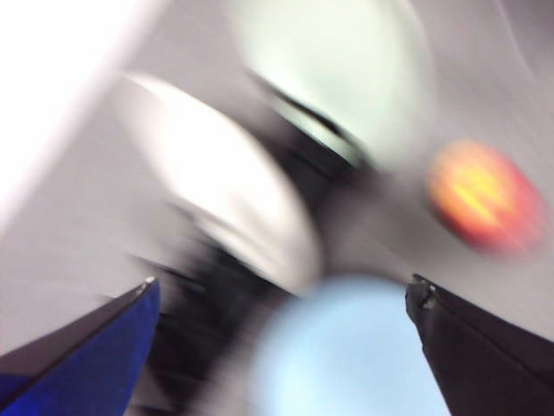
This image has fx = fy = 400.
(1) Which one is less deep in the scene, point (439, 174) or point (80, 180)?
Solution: point (439, 174)
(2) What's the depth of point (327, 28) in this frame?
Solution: 37.7 centimeters
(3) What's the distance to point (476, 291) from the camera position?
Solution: 35.2 centimeters
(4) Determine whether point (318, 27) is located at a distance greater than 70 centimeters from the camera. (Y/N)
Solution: N
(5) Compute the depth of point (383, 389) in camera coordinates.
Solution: 35.6 centimeters
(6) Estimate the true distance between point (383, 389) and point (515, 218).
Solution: 18.3 centimeters
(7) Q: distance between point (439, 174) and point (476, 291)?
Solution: 11.8 centimeters
